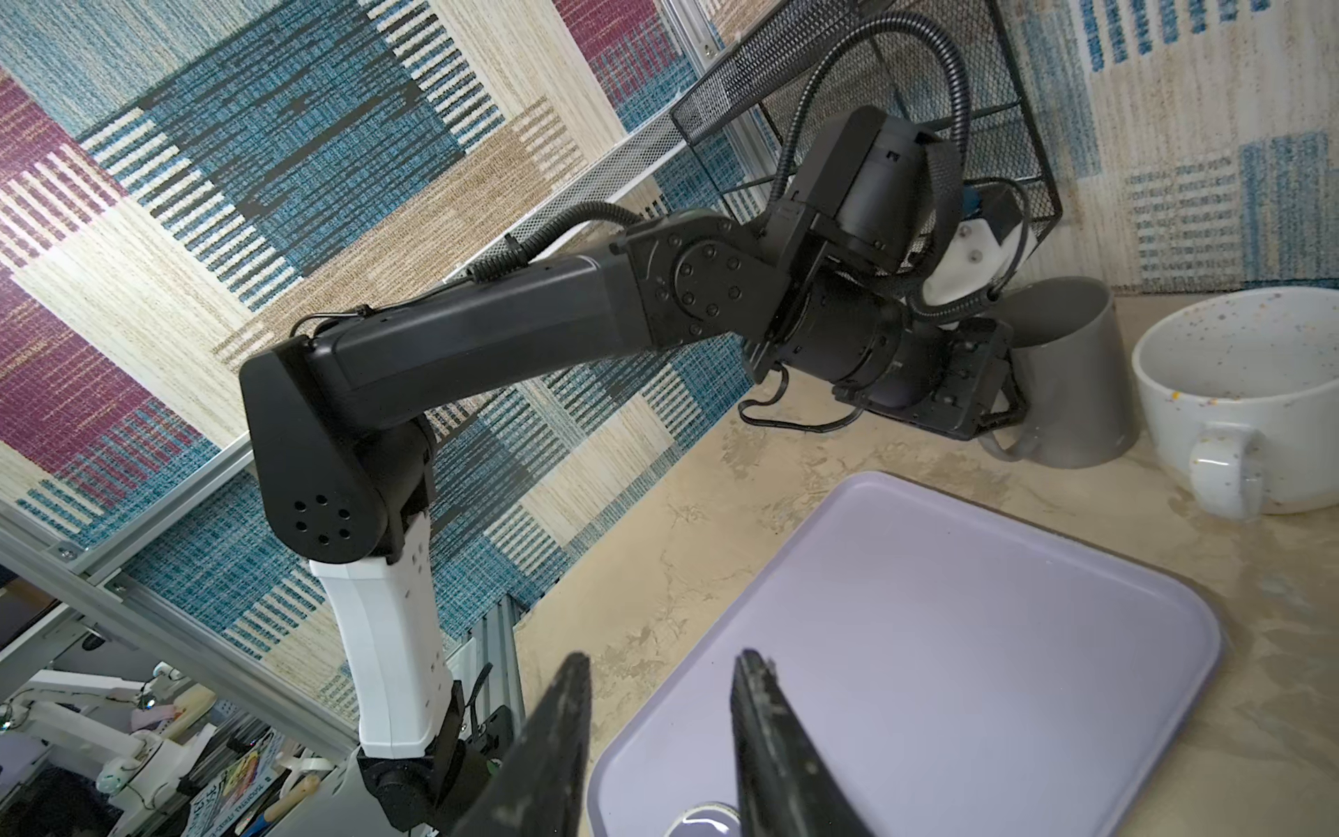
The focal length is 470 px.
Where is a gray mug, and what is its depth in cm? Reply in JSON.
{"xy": [1081, 428], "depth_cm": 33.6}
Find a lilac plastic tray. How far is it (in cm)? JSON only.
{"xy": [992, 664], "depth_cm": 30.0}
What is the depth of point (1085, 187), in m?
0.45
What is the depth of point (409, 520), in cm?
31.3
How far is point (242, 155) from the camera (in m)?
0.55
